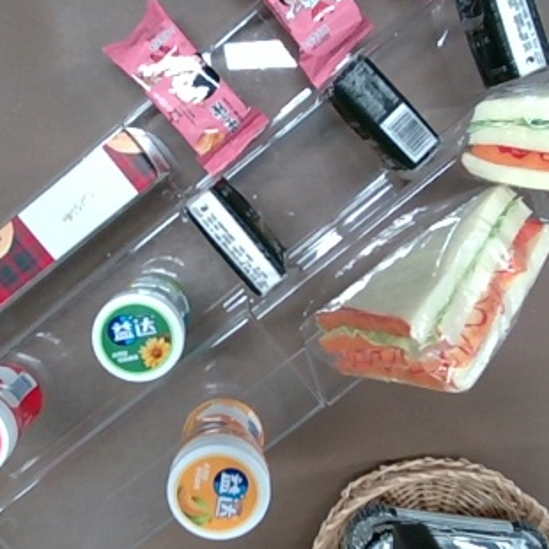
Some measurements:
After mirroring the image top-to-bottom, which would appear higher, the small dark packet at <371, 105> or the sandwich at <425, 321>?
the sandwich

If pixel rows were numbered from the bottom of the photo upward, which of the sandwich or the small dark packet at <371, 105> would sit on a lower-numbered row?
the sandwich

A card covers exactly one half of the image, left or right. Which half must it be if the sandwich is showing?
left

